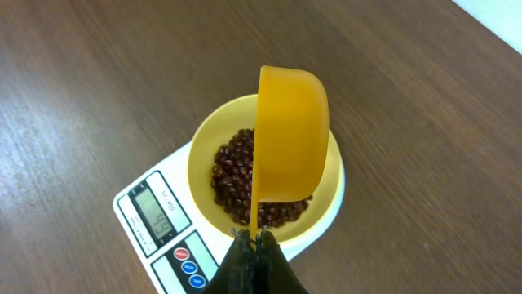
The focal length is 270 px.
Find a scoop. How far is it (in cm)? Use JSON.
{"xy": [290, 142], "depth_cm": 10.1}
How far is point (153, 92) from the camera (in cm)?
32.7
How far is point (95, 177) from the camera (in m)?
0.297
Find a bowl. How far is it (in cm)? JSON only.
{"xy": [232, 118], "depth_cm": 23.4}
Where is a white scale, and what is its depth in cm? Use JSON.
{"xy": [180, 246], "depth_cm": 25.0}
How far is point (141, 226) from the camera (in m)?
0.261
